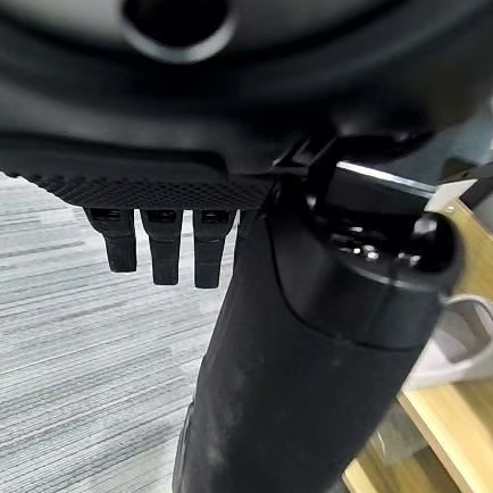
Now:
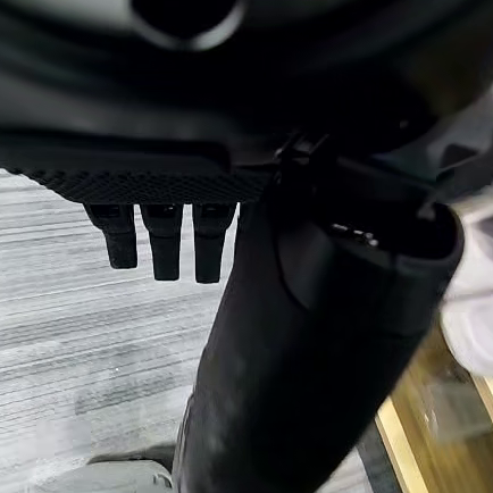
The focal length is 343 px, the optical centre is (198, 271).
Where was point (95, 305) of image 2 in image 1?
[36, 383]
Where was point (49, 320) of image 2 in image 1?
out of view
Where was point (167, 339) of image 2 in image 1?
[115, 407]
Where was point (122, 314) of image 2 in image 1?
[64, 388]
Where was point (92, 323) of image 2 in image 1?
[33, 403]
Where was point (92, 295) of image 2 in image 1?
[32, 374]
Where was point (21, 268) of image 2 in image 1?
out of view
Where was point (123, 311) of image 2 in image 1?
[66, 385]
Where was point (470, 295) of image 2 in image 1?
hidden
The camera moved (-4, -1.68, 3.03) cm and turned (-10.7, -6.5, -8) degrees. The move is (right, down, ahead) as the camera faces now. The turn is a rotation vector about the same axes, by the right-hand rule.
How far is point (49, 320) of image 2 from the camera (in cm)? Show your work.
Match in image 1: out of view, so can't triangulate
Estimated depth ~ 53.7 cm
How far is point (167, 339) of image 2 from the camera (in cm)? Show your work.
Match in image 1: (115, 407)
Lens distortion: small
Without the rotation = (115, 407) rotated by (10.7, 6.5, 8) degrees = (146, 326)
Disparity in x = 146 - 167 = -21 px
Pixels from centre = 146 - 198 = -52 px
Depth = (focal length * move right - pixels from centre * move ahead) / disparity = (343 * (-4) - (-52) * 3.03) / (-21) = (-1372 - (-157.56)) / (-21) = -1214.44 / (-21) = 57.8 cm
